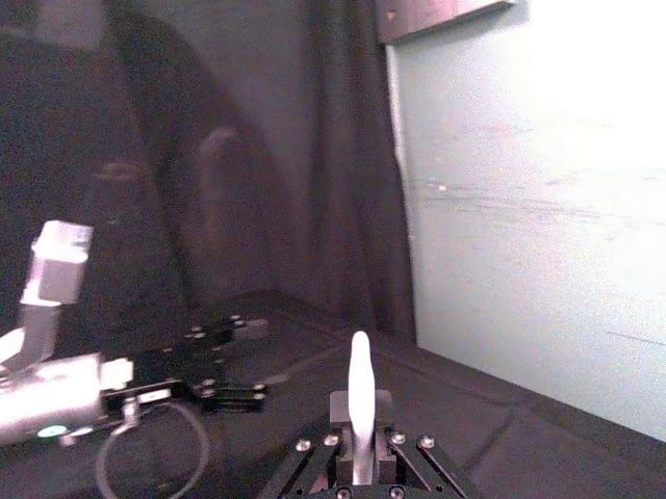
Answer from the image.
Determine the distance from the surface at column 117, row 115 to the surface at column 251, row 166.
approx. 24.8 cm
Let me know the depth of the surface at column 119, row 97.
approx. 67.2 cm
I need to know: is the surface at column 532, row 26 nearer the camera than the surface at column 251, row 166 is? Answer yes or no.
yes
